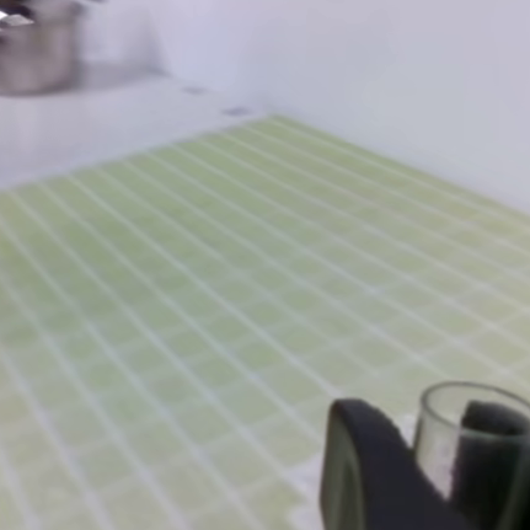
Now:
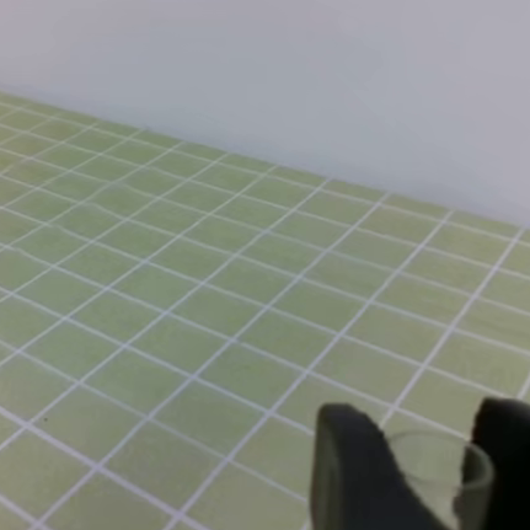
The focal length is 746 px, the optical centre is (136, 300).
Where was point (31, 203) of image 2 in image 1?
[307, 208]
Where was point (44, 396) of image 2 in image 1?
[282, 321]
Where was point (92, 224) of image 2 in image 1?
[346, 228]
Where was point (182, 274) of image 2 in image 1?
[399, 270]
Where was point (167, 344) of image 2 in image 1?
[370, 309]
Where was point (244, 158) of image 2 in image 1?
[484, 198]
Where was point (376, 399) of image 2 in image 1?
[502, 365]
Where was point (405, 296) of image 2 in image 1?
out of view
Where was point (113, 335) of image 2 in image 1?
[336, 297]
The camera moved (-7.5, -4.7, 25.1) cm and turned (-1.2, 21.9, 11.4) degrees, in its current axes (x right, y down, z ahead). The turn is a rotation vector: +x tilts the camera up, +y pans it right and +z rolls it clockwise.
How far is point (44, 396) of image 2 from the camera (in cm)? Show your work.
In image 1: (282, 321)
Lens distortion: small
Corrected for the turn = (282, 321) rotated by (1.2, -21.9, -11.4) degrees = (-5, 305)
Shift in y = 305 - 396 = -91 px
Pixels from centre = 305 - 300 = 5 px
Depth = (focal length × move down - pixels from centre × move ahead) / shift = (746 × (-4.7) - 5 × 25.1) / (-91) = (-3506.2 - 125.5) / (-91) = -3631.7 / (-91) = 39.9 cm
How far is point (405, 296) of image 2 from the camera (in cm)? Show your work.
In image 1: out of view, so can't triangulate
Depth by eye ≈ 46.0 cm
